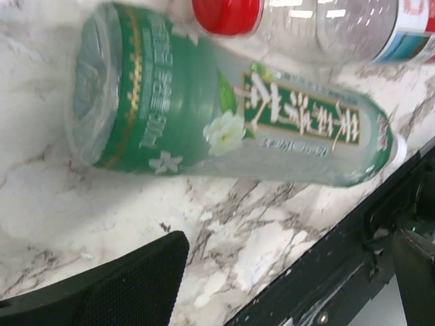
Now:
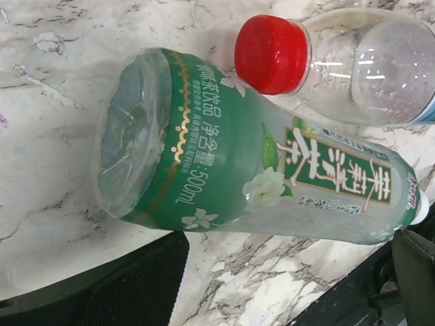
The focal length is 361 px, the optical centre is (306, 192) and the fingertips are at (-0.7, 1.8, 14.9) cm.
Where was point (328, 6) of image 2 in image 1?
out of view
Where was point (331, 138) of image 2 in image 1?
[293, 82]
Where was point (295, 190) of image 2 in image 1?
[256, 133]
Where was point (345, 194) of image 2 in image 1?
[310, 136]
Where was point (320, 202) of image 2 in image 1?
[285, 145]
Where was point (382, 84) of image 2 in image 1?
[338, 18]
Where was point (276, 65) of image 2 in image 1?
[229, 5]
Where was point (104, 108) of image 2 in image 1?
[71, 61]
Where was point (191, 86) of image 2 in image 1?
[142, 35]
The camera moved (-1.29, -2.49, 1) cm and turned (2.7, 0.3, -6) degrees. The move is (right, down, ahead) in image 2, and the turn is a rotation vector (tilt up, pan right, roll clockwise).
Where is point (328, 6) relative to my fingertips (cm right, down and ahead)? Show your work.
In image 1: out of view, so can't triangulate
Depth ≈ 20.9 cm
Right of the camera = (x - centre x) × depth / focal length = (328 - 306) × 20.9 / 361 = 1.3 cm
Down from the camera = (y - centre y) × depth / focal length = (6 - 192) × 20.9 / 361 = -10.8 cm
Offset = (right, down, depth) - fingertips = (1.3, -10.8, 20.9) - (-0.7, 1.8, 14.9) = (2.0, -12.6, 6.0) cm
Between the fingers? no
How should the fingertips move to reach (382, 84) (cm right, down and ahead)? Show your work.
In image 1: (338, 18)
Lens distortion: small
Without the rotation = (338, 18) rotated by (-2.7, -0.3, 6) degrees = (352, 43)
Shift in y = 43 - 84 = -41 px
Pixels from centre = 43 - 192 = -149 px
Depth = (focal length × move down - pixels from centre × move ahead) / shift = (361 × (-2.49) - (-149) × 1) / (-41) = (-898.89 - (-149)) / (-41) = -749.89 / (-41) = 18.3 cm
Right of the camera = (x - centre x) × depth / focal length = (382 - 306) × 18.3 / 361 = 3.9 cm
Down from the camera = (y - centre y) × depth / focal length = (84 - 192) × 18.3 / 361 = -5.5 cm
Offset = (right, down, depth) - fingertips = (3.9, -5.5, 18.3) - (-0.7, 1.8, 14.9) = (4.6, -7.3, 3.4) cm
Between the fingers? no
